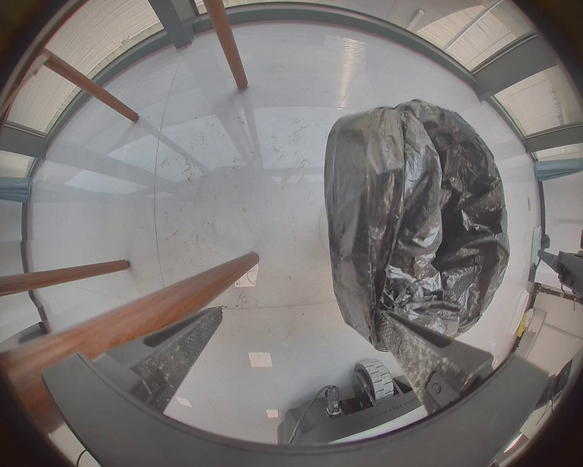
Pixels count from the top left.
Please tell me the depth of the surface at [303, 100] as seen from the camera. Roughly is fine. -> 31 centimetres.
Please tell me the depth of the surface at [317, 118] as seen from the camera. Roughly is fine. -> 32 centimetres.
Please tell me the depth of the surface at [335, 313] as seen from the camera. Roughly is fine. -> 34 centimetres.
Please tell me the depth of the surface at [313, 180] as seen from the camera. Roughly is fine. -> 32 centimetres.
Please tell me the depth of the surface at [290, 114] as seen from the camera. Roughly is fine. -> 31 centimetres.
